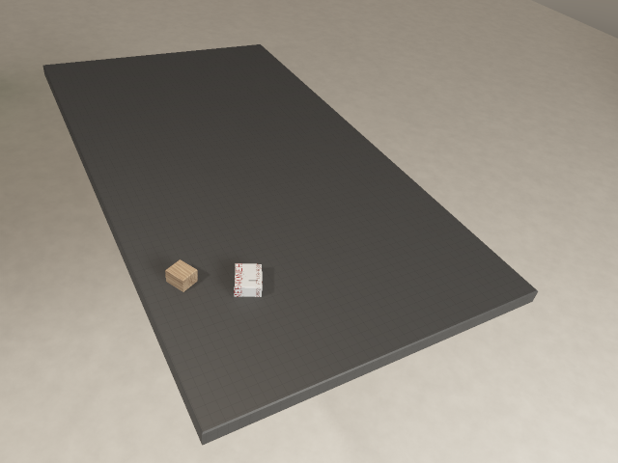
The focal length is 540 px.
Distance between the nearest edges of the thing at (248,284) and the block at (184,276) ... 6 centimeters
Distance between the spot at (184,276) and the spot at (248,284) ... 10 centimeters
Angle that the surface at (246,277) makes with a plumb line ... 90°
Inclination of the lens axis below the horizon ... 40°
